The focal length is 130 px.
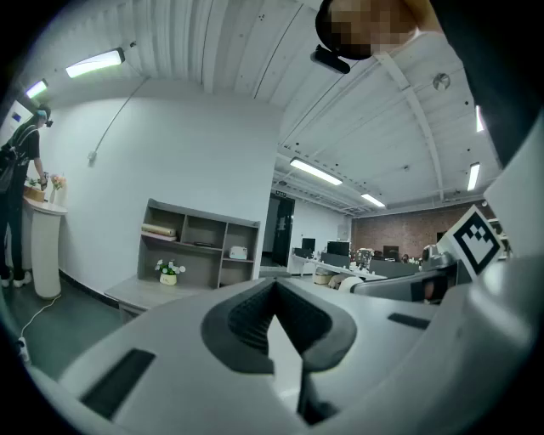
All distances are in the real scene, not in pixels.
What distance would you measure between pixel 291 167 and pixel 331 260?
219.0cm

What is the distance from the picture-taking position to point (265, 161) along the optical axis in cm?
120.3

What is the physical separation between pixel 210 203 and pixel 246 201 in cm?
29.5

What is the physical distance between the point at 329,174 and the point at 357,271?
70.12 inches

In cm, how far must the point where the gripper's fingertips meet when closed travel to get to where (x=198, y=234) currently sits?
98.4

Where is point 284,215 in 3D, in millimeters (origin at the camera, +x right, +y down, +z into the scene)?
(377, -42, 4172)

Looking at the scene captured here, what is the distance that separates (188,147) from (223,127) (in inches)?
15.81

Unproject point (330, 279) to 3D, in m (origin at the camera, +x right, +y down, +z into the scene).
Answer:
(1.383, 1.532, 2.750)

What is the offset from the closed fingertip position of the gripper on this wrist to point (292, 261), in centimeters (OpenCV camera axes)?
(62.9, 137.5, 381.6)

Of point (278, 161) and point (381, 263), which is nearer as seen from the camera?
point (381, 263)

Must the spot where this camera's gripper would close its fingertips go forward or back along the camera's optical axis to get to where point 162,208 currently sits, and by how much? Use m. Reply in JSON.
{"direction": "forward", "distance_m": 0.619}

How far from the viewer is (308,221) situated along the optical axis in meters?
4.311

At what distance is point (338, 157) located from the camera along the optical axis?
219.0cm

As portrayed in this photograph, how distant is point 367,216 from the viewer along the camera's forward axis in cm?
445.5

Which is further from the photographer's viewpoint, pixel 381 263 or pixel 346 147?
pixel 346 147

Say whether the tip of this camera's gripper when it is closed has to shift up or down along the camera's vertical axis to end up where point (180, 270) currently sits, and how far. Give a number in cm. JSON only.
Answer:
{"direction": "down", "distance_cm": 36.0}

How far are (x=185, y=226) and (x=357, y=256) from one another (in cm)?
270.8

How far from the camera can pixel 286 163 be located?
101.82 inches

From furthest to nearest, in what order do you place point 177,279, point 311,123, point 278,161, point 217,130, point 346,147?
1. point 278,161
2. point 346,147
3. point 311,123
4. point 217,130
5. point 177,279

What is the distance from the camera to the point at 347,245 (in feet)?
7.539

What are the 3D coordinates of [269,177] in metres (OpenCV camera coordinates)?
(-0.029, -0.383, 1.204)

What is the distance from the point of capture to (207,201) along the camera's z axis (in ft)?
3.109

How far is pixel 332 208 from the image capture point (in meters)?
4.576

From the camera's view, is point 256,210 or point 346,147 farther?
point 346,147

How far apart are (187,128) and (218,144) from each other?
0.346 metres

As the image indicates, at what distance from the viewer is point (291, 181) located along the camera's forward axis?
317.9 centimetres

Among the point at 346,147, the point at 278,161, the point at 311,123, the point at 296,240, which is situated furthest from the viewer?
the point at 296,240
